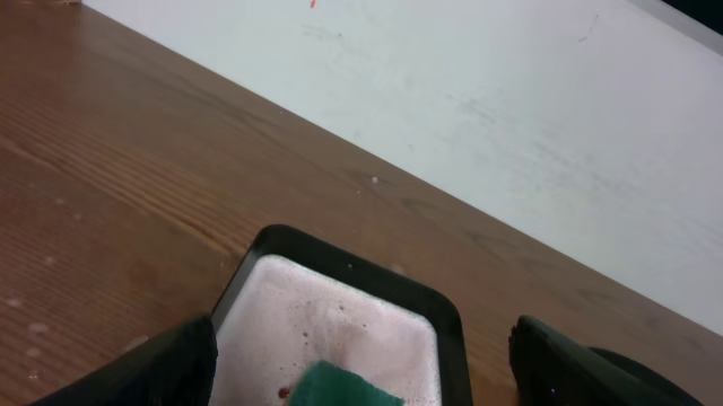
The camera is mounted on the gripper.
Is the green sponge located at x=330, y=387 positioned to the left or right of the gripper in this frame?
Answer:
left
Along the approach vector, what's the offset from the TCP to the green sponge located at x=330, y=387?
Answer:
3.2 in
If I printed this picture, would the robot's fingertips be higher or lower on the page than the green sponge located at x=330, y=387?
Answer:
higher
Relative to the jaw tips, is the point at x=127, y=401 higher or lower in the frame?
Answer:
lower
